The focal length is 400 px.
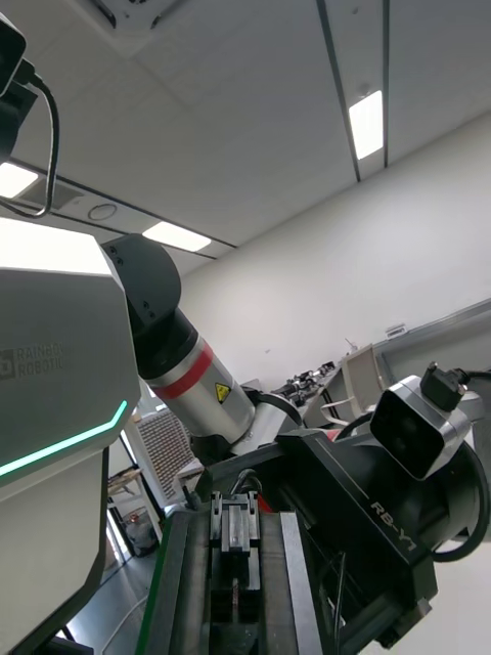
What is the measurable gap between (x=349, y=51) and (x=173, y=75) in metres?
1.155

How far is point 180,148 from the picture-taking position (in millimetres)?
2791

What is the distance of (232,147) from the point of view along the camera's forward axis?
9.993 ft

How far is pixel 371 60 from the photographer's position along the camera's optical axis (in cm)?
264.7

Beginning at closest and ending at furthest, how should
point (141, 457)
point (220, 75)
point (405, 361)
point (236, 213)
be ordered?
point (220, 75) < point (141, 457) < point (236, 213) < point (405, 361)

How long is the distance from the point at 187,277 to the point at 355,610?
555.4cm

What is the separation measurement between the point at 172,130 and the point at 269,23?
84.8 centimetres

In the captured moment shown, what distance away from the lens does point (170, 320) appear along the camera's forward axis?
45.2 cm

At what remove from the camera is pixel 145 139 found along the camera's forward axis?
2.556 m

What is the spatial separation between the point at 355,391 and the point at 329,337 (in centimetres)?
212.2

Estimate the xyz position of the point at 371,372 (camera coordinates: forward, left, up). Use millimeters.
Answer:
(2892, -950, -312)

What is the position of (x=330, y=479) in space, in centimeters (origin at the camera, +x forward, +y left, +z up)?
(23.6, -5.4, -8.9)

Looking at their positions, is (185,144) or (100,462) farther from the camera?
(185,144)

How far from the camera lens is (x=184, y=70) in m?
2.124

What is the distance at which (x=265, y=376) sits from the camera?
16.915 feet

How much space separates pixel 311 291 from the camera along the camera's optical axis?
4924 millimetres

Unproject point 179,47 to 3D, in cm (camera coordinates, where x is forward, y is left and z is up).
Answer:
(196.7, 29.8, 139.0)

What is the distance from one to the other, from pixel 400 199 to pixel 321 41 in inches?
102.05

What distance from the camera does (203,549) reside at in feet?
0.304

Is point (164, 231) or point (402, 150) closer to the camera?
point (164, 231)

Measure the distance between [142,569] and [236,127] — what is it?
330.5cm

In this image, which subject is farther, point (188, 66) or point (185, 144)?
point (185, 144)

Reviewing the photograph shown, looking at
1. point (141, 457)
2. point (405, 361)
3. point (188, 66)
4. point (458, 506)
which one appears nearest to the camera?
point (458, 506)
